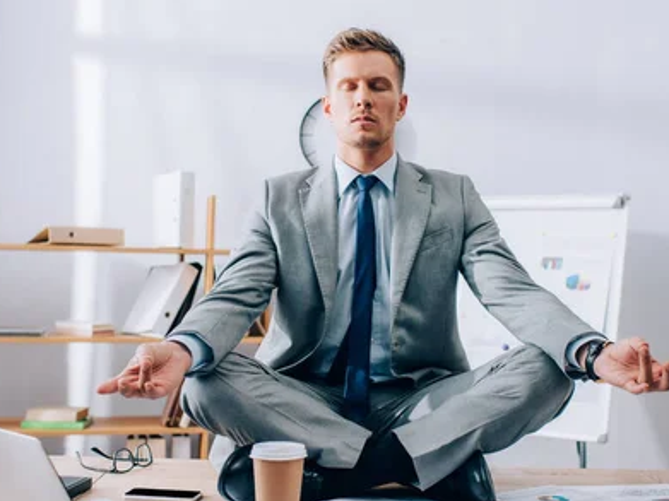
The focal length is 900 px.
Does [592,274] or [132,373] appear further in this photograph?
[592,274]

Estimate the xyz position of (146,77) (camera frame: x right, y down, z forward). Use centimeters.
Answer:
(-67, -62, 324)

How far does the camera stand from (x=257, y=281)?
189cm

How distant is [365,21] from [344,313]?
65.1 inches

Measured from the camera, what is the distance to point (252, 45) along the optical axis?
3.25 m

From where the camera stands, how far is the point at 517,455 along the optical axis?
10.5ft

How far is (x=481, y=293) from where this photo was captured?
1.89m

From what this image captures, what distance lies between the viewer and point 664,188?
3213mm

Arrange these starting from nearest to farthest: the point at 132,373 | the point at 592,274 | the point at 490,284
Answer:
the point at 132,373 → the point at 490,284 → the point at 592,274

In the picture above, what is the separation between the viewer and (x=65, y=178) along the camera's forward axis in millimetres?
3216

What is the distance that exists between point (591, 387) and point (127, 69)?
192 cm

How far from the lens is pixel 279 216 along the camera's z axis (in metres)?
1.97

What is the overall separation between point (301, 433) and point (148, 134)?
6.13 feet

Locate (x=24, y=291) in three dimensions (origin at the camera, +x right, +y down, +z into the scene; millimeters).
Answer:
(-1087, 144, 3198)

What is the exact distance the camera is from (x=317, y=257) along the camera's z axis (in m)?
1.92

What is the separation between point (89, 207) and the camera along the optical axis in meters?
3.21

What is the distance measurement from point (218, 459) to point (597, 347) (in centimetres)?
75

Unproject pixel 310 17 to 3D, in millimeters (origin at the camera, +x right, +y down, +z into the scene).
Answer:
(-87, -844, 3260)

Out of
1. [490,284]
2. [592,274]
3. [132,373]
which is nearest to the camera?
[132,373]

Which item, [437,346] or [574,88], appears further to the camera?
[574,88]

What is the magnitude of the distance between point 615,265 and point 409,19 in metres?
1.18

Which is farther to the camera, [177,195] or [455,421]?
[177,195]

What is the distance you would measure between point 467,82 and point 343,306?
1577mm
